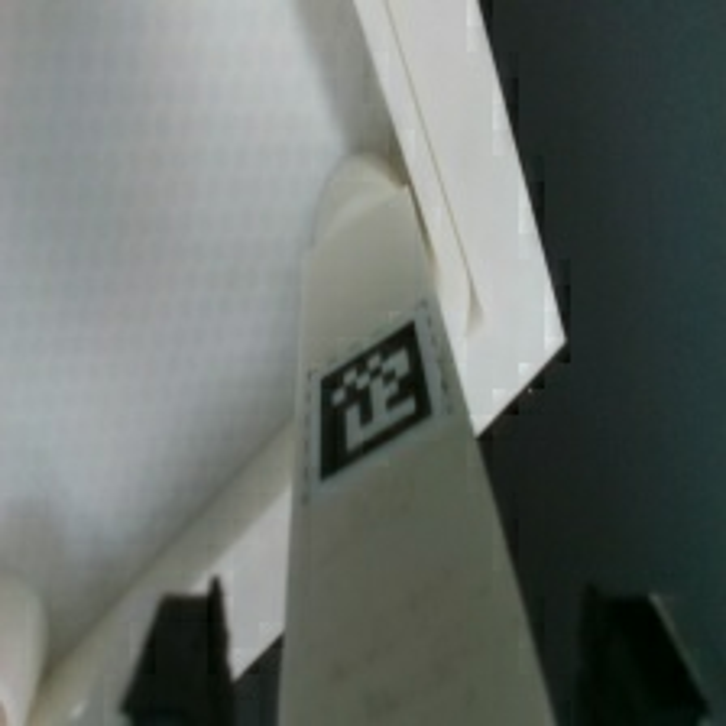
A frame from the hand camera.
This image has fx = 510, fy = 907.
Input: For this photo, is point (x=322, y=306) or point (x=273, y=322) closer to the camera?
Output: Point (x=322, y=306)
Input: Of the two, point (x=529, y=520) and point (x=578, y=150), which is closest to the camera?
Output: Point (x=578, y=150)
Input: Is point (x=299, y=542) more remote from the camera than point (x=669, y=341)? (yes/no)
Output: No
